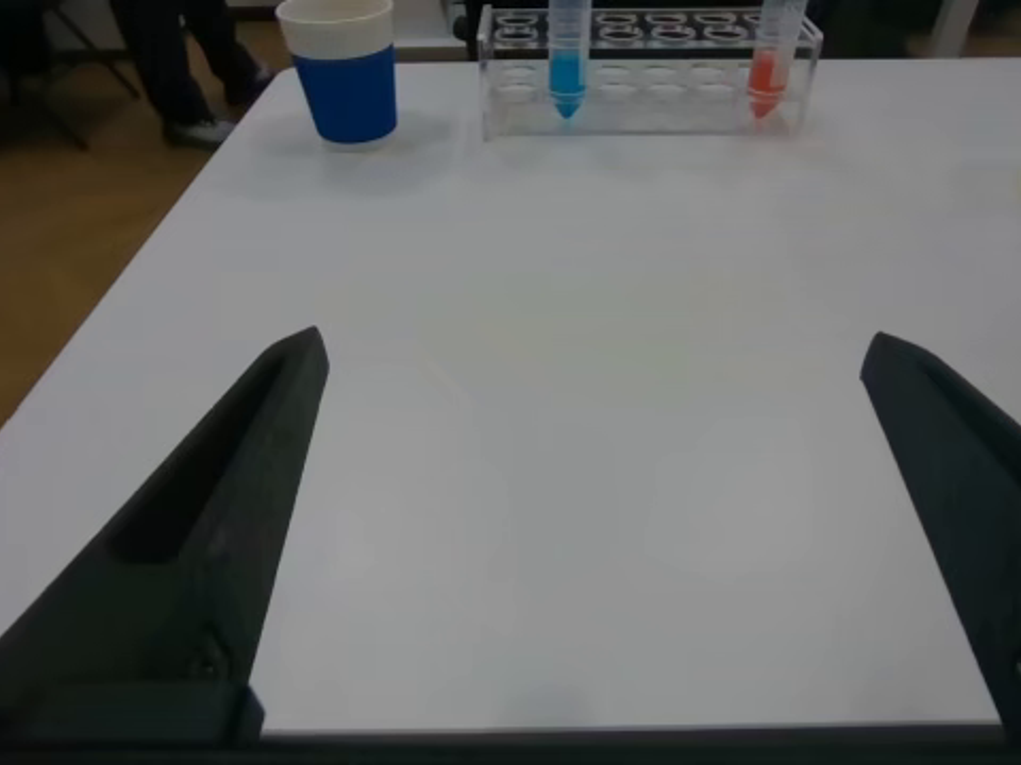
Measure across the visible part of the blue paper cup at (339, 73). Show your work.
Physical span ≈ 6.4 cm
Edges: (299, 75), (394, 71)
Span in the image = √((394 - 299)² + (75 - 71)²) = 95 px
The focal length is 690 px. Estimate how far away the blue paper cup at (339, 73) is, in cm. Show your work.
Distance from the camera = focal length · physical span / span in the image = 690 · 6.4 / 95 = 46.5 cm
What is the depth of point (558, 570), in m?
0.25
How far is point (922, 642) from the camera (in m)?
0.23
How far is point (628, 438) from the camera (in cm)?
29.8
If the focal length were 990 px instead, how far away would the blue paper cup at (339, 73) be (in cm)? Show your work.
Distance from the camera = focal length · physical span / span in the image = 990 · 6.4 / 95 = 66.7 cm
